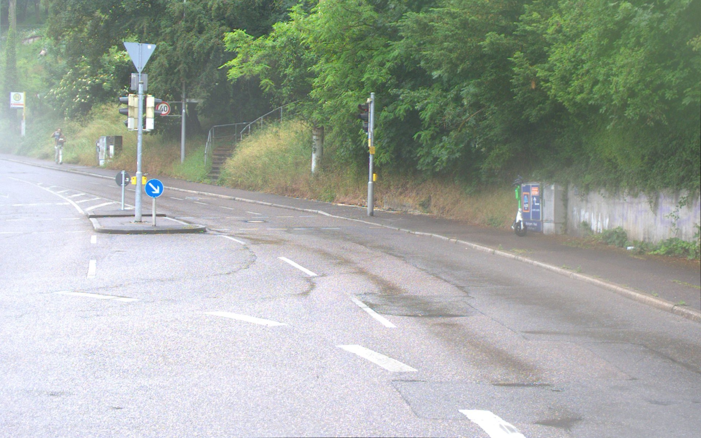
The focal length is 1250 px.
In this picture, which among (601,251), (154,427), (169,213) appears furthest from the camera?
(169,213)

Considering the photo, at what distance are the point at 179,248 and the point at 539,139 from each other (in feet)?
28.5

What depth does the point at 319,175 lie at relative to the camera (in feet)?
136

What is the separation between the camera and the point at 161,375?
9.88 metres

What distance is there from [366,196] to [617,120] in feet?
51.1

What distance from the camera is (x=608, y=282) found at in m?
17.4

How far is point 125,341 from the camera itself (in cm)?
1189

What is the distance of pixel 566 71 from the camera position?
22.7 m

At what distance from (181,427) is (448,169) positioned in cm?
2509

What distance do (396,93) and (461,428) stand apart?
2778 cm

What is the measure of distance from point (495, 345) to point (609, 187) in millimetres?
13628

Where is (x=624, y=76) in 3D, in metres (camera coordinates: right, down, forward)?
(4.45, -2.20, 20.16)

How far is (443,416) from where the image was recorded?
834cm

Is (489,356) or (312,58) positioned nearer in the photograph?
(489,356)

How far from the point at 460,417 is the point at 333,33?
26.5 meters

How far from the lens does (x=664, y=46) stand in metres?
19.3

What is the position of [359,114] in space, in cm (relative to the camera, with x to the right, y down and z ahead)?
(33, -292, 3671)

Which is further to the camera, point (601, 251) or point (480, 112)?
point (480, 112)

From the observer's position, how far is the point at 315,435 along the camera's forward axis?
7.69 metres

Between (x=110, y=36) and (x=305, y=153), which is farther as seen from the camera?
(x=110, y=36)

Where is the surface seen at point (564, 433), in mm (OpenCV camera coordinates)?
(1378, 1384, 7949)

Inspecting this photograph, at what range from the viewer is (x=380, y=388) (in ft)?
30.8

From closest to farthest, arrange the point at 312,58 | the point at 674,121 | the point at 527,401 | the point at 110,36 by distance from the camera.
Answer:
the point at 527,401
the point at 674,121
the point at 312,58
the point at 110,36
